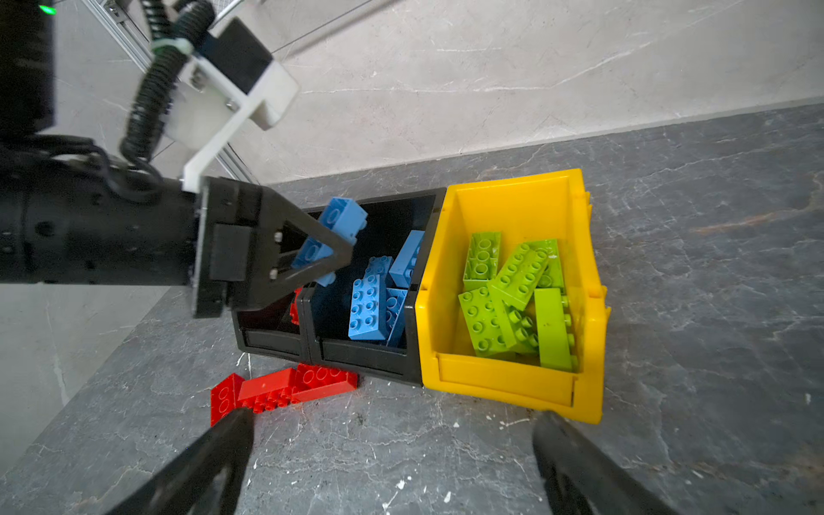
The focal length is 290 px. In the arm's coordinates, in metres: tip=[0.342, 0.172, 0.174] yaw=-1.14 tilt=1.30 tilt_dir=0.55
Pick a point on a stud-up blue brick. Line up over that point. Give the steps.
Stud-up blue brick: pixel (401, 269)
Where the gripper would land: (479, 503)
Offset right in the picture ~ -0.037 m
Offset up in the picture ~ 0.185 m
Picture right, in the arm's axes = (cos(yaw), sin(yaw)) = (cos(-1.14), sin(-1.14)) = (0.418, -0.909)
Picture up, in the arm's axes = (-sin(yaw), cos(yaw)) = (0.909, 0.418)
Move = offset right * picture right + offset up * picture up = -0.037 * (0.418, -0.909) + 0.185 * (0.909, 0.418) = (0.153, 0.111) m
New position = tip + move = (0.342, 0.172) + (0.153, 0.111) = (0.495, 0.283) m
Distance to move = sqrt(0.153**2 + 0.111**2) = 0.189 m
Lined up to begin with (within 0.02 m)? 0.189 >= 0.02, so no
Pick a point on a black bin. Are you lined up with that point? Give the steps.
Black bin: pixel (316, 344)
Where the gripper would land: (479, 503)
Offset right in the picture ~ -0.125 m
Offset up in the picture ~ 0.114 m
Picture right, in the arm's axes = (cos(yaw), sin(yaw)) = (cos(-1.14), sin(-1.14)) = (0.418, -0.909)
Picture up, in the arm's axes = (-sin(yaw), cos(yaw)) = (0.909, 0.418)
Move = offset right * picture right + offset up * picture up = -0.125 * (0.418, -0.909) + 0.114 * (0.909, 0.418) = (0.051, 0.161) m
New position = tip + move = (0.342, 0.172) + (0.051, 0.161) = (0.393, 0.333) m
Distance to move = sqrt(0.051**2 + 0.161**2) = 0.169 m
Lined up (within 0.02 m)? 0.169 >= 0.02, so no
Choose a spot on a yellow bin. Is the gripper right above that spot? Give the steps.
Yellow bin: pixel (533, 208)
Where the gripper would land: (479, 503)
Offset right in the picture ~ 0.105 m
Offset up in the picture ~ 0.197 m
Picture right, in the arm's axes = (cos(yaw), sin(yaw)) = (cos(-1.14), sin(-1.14)) = (0.418, -0.909)
Picture up, in the arm's axes = (-sin(yaw), cos(yaw)) = (0.909, 0.418)
Move = offset right * picture right + offset up * picture up = 0.105 * (0.418, -0.909) + 0.197 * (0.909, 0.418) = (0.223, -0.013) m
New position = tip + move = (0.342, 0.172) + (0.223, -0.013) = (0.565, 0.159) m
Distance to move = sqrt(0.223**2 + (-0.013)**2) = 0.223 m
Lined up (within 0.02 m)? 0.223 >= 0.02, so no
